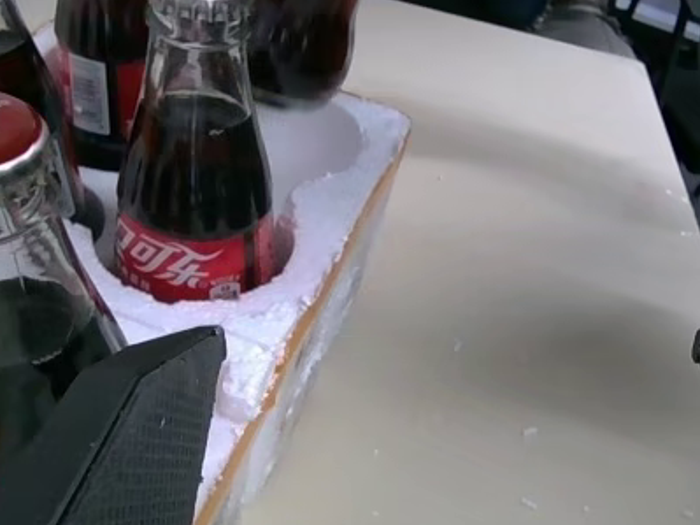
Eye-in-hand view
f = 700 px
The distance from the camera to the point at (x=414, y=515) is 27 cm.
In the real scene, the point at (x=620, y=192) and the point at (x=358, y=151) are separated by 29 cm, point to point.
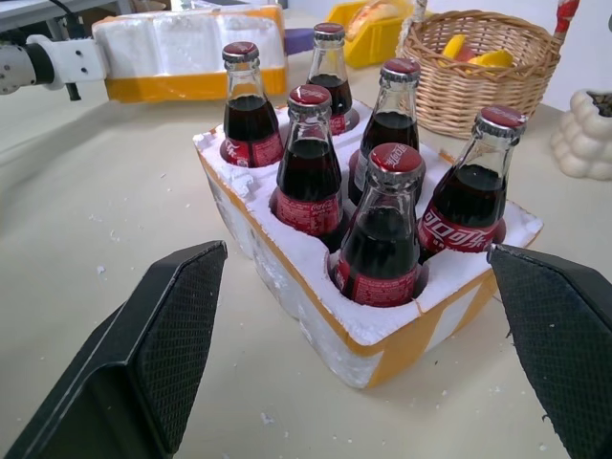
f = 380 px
The distance from the camera to the point at (x=393, y=434) is 26 cm.
In the real scene, the point at (x=246, y=186) and the point at (x=459, y=168) are separated by 15 cm, point to point.
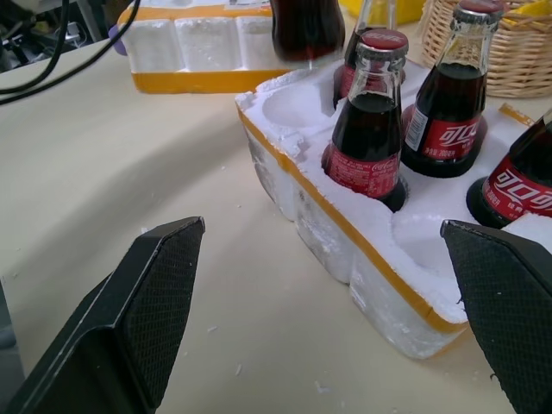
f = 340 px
The distance from the camera to the point at (x=448, y=97) is 23 cm.
In the real scene, the point at (x=164, y=90) and the point at (x=177, y=197) are separated by 23 cm, point to point.
